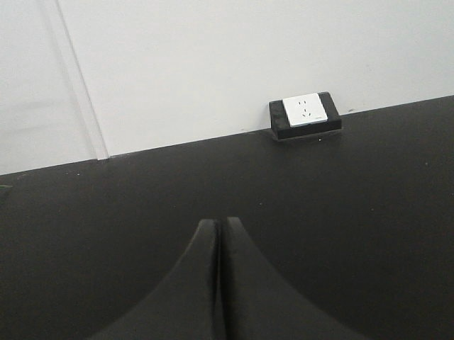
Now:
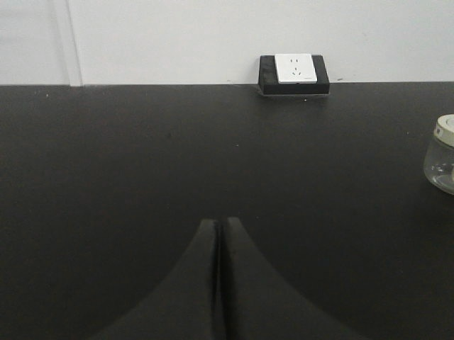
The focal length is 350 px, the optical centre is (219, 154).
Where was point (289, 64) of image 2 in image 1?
[298, 107]
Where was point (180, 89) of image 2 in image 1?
[198, 146]
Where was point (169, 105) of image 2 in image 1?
[189, 166]
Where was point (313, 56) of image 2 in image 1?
[320, 94]
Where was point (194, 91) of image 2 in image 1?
[211, 146]
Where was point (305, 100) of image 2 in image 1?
[320, 140]
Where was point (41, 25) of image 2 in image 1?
[65, 110]
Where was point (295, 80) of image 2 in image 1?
[306, 121]
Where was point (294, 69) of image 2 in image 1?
[304, 111]
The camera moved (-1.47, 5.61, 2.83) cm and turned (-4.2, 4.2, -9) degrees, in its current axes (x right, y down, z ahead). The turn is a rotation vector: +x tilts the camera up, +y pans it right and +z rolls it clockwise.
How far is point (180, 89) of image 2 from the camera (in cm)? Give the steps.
Match in image 1: (198, 146)
Lens distortion: small
With the camera's turn undone = (198, 146) rotated by (4.2, -4.2, 9) degrees = (176, 115)
Shift in y = 115 - 89 = 26 px
Pixels from centre = 115 - 154 = -39 px
Depth = (focal length * move down - pixels from centre * move ahead) / shift = (350 * 5.61 - (-39) * 2.83) / 26 = (1963.5 - (-110.37)) / 26 = 2073.87 / 26 = 79.8 cm
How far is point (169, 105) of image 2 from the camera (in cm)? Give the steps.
Match in image 1: (189, 166)
Lens distortion: small
With the camera's turn undone = (189, 166) rotated by (4.2, -4.2, 9) degrees = (164, 134)
Shift in y = 134 - 105 = 29 px
Pixels from centre = 134 - 154 = -20 px
Depth = (focal length * move down - pixels from centre * move ahead) / shift = (350 * 5.61 - (-20) * 2.83) / 29 = (1963.5 - (-56.6)) / 29 = 2020.1 / 29 = 69.7 cm
